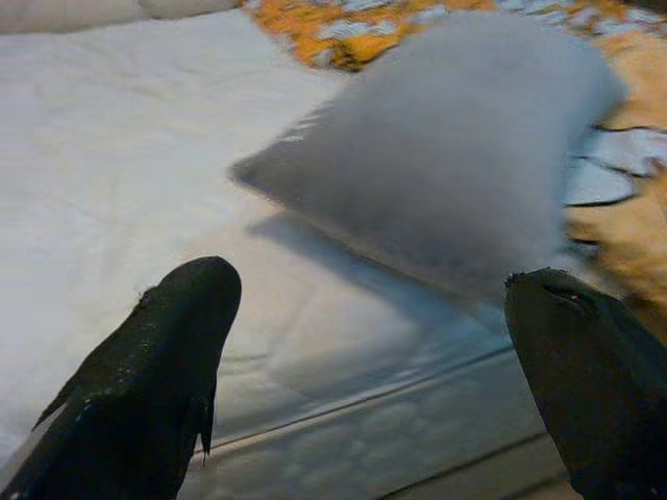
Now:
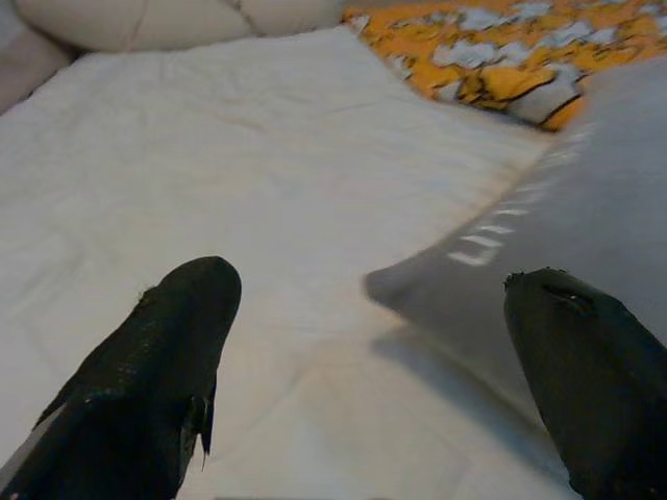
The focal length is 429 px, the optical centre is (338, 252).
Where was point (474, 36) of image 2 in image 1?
[353, 16]
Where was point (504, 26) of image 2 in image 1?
[380, 7]
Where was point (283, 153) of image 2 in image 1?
[179, 112]
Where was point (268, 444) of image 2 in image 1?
hidden
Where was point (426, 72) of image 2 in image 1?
[307, 44]
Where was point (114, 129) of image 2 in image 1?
[12, 101]
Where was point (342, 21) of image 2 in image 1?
[236, 4]
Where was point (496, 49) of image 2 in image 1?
[370, 26]
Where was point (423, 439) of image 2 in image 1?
[280, 279]
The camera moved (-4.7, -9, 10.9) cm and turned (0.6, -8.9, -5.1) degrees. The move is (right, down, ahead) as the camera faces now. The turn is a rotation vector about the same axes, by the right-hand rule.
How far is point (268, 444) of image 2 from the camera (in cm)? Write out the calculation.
Same point in image 1: hidden, so can't triangulate
Depth ~ 26.6 cm
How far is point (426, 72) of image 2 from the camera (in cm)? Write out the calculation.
Same point in image 1: (307, 44)
Lens distortion: small
Without the rotation = (307, 44) rotated by (-0.6, 8.9, 5.1) degrees = (392, 50)
Parallax in x = 392 - 426 = -34 px
Pixels from centre = 392 - 338 = 54 px
Depth = (focal length * move right - pixels from centre * move ahead) / parallax = (429 * (-4.7) - 54 * 10.9) / (-34) = (-2016.3 - 588.6) / (-34) = -2604.9 / (-34) = 76.6 cm
